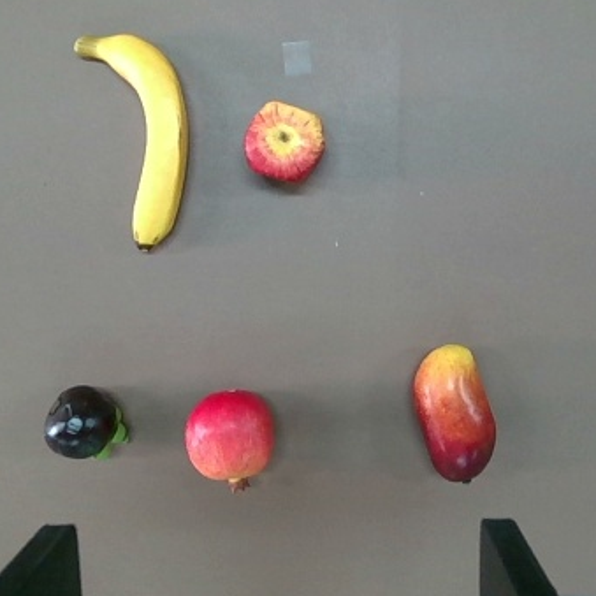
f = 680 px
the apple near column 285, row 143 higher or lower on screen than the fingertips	higher
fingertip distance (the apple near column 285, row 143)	42 cm
